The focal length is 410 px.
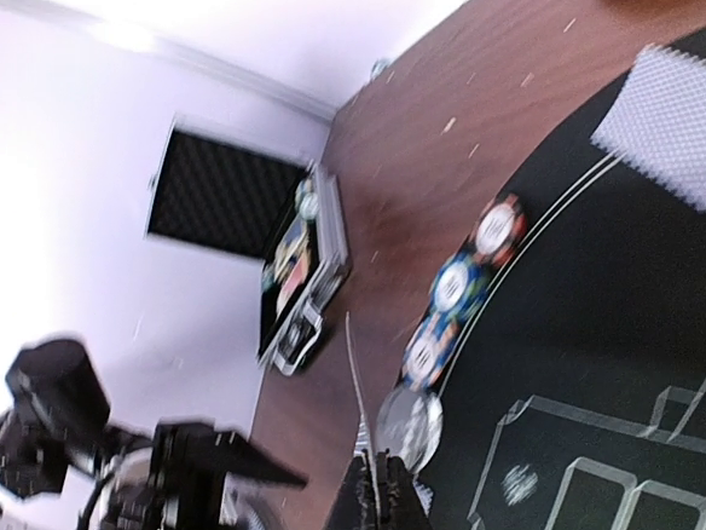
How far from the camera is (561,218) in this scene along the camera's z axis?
0.662 ft

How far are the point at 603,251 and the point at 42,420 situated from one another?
0.366 m

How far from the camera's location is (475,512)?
190mm

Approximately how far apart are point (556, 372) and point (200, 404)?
600mm

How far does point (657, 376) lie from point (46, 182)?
762 mm

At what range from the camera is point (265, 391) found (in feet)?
1.911

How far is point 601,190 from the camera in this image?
181mm

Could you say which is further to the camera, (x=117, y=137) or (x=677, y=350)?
(x=117, y=137)

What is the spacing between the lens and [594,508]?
133mm

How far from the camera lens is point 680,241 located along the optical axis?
0.444 ft

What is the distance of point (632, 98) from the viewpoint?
6.63 inches

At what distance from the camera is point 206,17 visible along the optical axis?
54.2cm

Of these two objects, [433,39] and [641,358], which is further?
[433,39]

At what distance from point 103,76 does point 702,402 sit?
838 mm

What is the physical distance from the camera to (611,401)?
0.480 feet

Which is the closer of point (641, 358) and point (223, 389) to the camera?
point (641, 358)

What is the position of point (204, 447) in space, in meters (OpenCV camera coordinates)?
(-0.095, 0.116, 0.233)

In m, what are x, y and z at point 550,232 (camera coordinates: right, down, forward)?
(0.108, -0.017, 0.207)

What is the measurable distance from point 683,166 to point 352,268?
332 mm

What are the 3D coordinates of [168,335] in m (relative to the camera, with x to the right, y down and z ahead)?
(-0.299, 0.115, 0.614)

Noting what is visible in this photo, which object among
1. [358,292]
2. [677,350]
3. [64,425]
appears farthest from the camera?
[358,292]

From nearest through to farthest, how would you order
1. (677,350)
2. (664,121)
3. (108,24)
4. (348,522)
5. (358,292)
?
(348,522)
(677,350)
(664,121)
(358,292)
(108,24)

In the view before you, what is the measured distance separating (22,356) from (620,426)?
365mm
